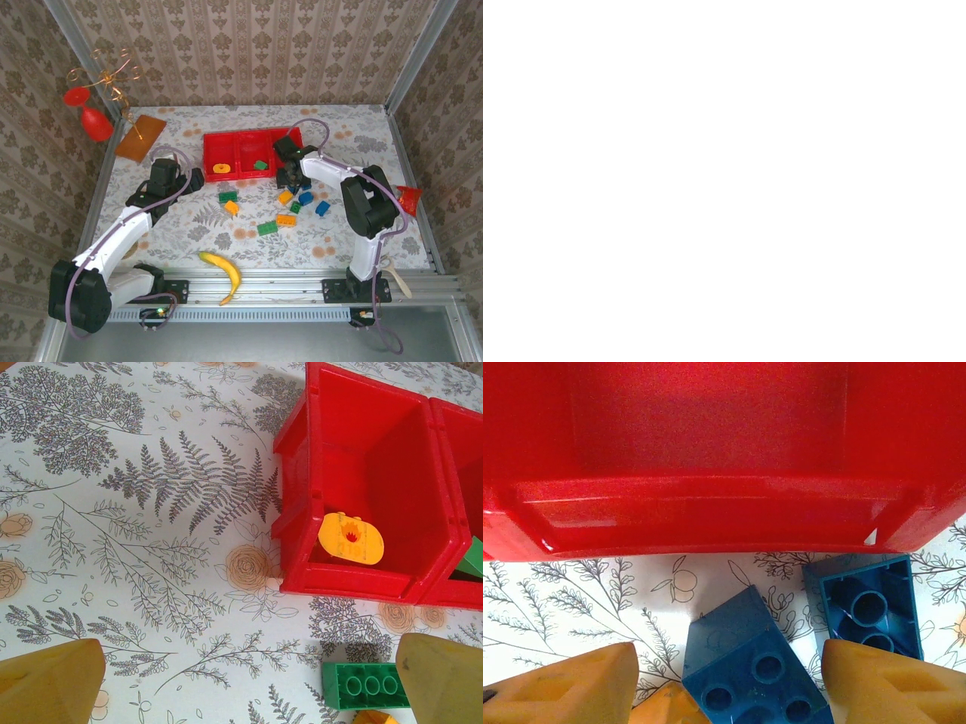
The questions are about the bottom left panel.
How far do I shift left or right to line up with the green brick at column 366, row 686?
Answer: 9.1 centimeters right
What is the depth value of the green brick at column 366, row 686?
Answer: 22.3 centimeters
